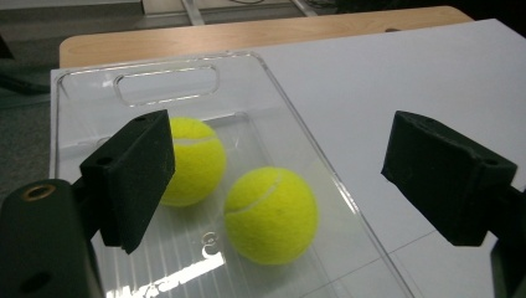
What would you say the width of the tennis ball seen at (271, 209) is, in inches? 2 in, roughly.
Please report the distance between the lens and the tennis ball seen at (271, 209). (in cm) Depth: 15 cm.
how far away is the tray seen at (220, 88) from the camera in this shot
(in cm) Roughly 26 cm from the viewpoint.
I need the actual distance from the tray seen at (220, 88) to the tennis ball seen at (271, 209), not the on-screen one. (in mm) They're about 148 mm apart.
